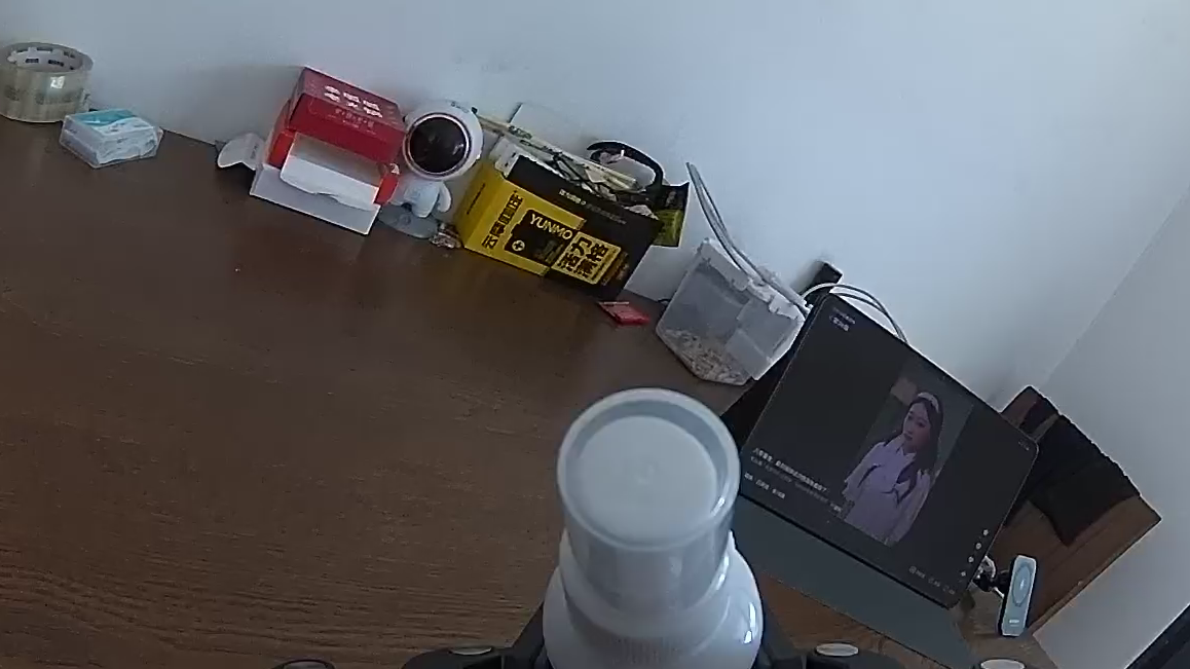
**Question:** If the column index for the tape roll at pixel (41,81) were accidentally copied from the translucent grey cap at pixel (647,477), would it be too small or too large, with columns numbered left to right?
**Answer:** Too large

**Question:** Would the tablet playing video at pixel (884,461) need a longer hook than the small white bottle at pixel (653,626) to pull it in to the camera?
**Answer:** Yes

**Question:** Suppose a person claims the small white bottle at pixel (653,626) is closer to the lens than the tape roll at pixel (41,81). Is that person wrong or right?
**Answer:** Right

**Question:** In the camera's view, should the gripper head right or left to get from the translucent grey cap at pixel (647,477) to the tape roll at pixel (41,81)?
**Answer:** Left

**Question:** A horizontal line sweeps down the photo from the top edge. Which of the translucent grey cap at pixel (647,477) or the tape roll at pixel (41,81) does it touch first?
**Answer:** The tape roll

